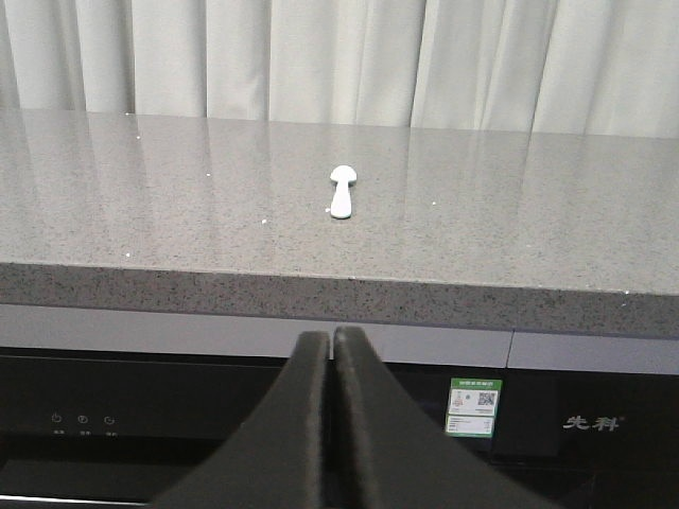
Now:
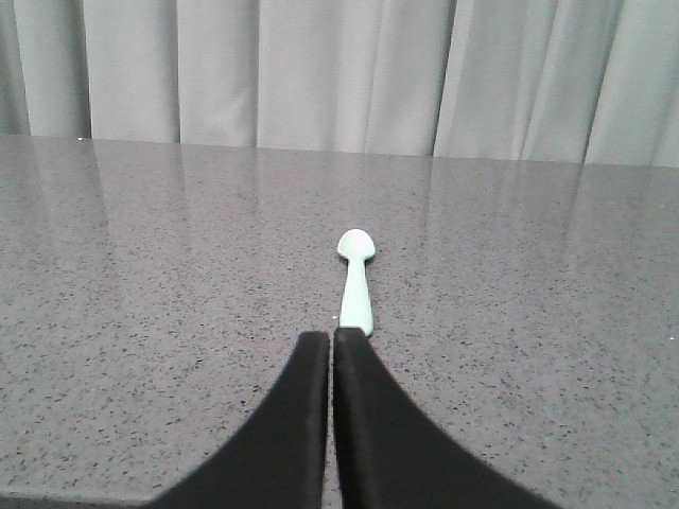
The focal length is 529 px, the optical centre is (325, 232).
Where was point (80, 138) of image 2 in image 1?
[126, 113]
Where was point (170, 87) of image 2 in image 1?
[199, 72]
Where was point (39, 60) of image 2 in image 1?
[95, 51]
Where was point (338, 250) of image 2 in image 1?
[331, 178]
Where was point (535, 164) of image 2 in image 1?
[490, 133]
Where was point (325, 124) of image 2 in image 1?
[323, 102]
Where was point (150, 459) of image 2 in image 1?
[223, 260]
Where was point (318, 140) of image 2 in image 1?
[318, 115]
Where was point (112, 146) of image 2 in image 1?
[154, 119]
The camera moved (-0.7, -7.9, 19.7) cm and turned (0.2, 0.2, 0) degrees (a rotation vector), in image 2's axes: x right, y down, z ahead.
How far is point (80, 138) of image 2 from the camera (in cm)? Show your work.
Match in image 1: (126, 113)
Lens distortion: small
Corrected for the turn = (126, 113) rotated by (-0.2, -0.2, 0) degrees = (124, 115)
Disparity in x = 124 - 80 = 44 px
Pixels from centre = 124 - 325 = -201 px
Depth = (focal length × move right - pixels from centre × move ahead) / disparity = (529 × (-0.7) - (-201) × 19.7) / 44 = (-370.3 - (-3959.7)) / 44 = 3589.4 / 44 = 81.6 cm
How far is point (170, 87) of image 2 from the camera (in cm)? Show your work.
Match in image 1: (199, 72)
Lens distortion: small
Corrected for the turn = (199, 72) rotated by (-0.2, -0.2, 0) degrees = (197, 74)
Disparity in x = 197 - 170 = 27 px
Pixels from centre = 197 - 325 = -128 px
Depth = (focal length × move right - pixels from centre × move ahead) / disparity = (529 × (-0.7) - (-128) × 19.7) / 27 = (-370.3 - (-2521.6)) / 27 = 2151.3 / 27 = 79.7 cm
